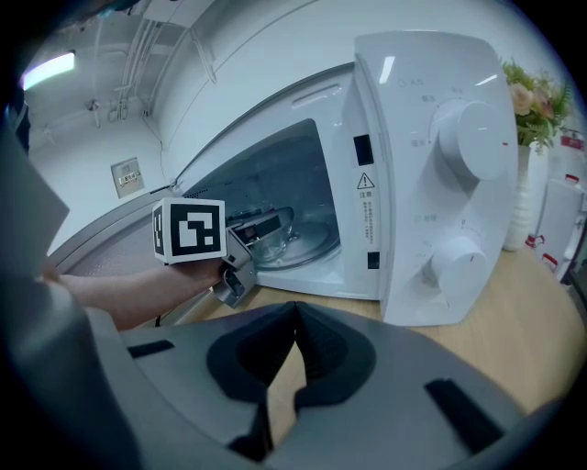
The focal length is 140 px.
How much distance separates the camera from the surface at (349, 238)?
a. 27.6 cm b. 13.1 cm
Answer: b
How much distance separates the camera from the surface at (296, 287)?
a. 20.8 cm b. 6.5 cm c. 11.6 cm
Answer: a
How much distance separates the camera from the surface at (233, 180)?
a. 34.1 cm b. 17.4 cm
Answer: a
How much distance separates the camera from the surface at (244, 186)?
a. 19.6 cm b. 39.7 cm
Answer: b
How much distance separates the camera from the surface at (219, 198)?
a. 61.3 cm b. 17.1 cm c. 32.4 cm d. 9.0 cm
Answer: c
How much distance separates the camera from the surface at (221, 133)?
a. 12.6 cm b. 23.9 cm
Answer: a
